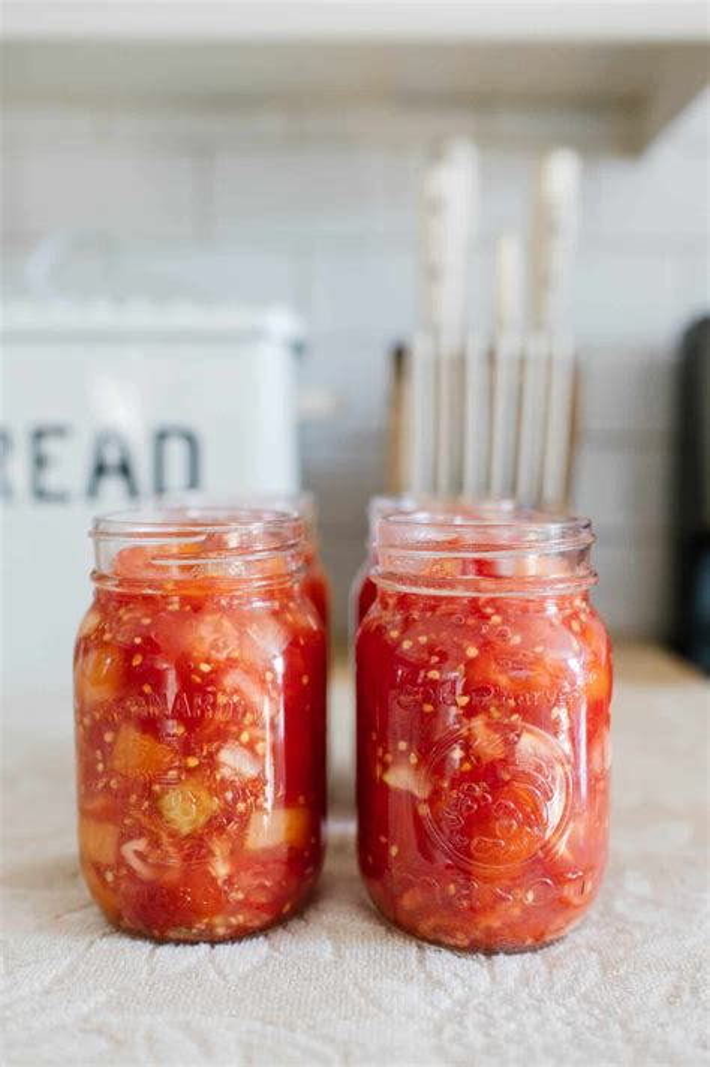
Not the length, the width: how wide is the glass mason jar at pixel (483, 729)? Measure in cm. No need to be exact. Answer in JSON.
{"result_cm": 8}
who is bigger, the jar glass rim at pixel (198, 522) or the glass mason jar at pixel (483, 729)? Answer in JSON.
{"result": "glass mason jar"}
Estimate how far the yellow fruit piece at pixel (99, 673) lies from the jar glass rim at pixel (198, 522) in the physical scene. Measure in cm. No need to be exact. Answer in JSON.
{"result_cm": 6}
